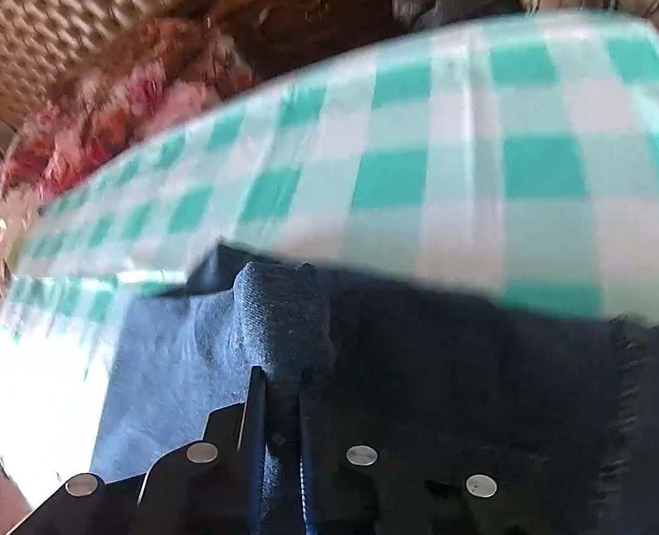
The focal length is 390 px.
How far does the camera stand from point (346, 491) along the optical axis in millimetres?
70

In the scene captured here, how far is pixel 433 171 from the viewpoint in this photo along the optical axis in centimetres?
25.7

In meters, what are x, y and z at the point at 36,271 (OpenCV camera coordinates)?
(-0.592, 0.001, 0.620)

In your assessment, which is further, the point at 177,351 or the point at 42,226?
the point at 42,226

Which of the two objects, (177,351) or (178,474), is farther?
(177,351)

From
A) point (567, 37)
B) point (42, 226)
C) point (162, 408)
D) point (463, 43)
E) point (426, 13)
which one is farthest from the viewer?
point (42, 226)

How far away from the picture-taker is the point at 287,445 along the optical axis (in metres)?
0.107

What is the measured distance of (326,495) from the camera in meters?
0.069

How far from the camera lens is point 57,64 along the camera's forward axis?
1378 mm

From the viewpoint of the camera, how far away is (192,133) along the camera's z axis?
477 millimetres

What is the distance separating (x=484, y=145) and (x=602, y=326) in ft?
0.495

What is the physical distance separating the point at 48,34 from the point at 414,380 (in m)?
2.037

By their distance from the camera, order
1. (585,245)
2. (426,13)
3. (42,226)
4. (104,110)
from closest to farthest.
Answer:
(585,245) < (426,13) < (42,226) < (104,110)

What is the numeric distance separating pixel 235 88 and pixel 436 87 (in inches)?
33.01

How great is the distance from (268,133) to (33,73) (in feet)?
6.650

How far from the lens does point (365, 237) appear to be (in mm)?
259

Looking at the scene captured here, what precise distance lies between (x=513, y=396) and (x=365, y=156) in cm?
21.2

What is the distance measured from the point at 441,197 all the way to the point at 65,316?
1.643 ft

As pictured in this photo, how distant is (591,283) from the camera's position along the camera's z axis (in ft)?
0.565

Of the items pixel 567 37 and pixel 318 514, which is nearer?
pixel 318 514

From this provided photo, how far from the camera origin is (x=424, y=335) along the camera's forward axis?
0.582ft

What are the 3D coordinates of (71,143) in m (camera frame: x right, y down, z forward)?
(-0.738, -0.378, 0.898)

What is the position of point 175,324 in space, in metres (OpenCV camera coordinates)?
(-0.106, 0.039, 0.251)
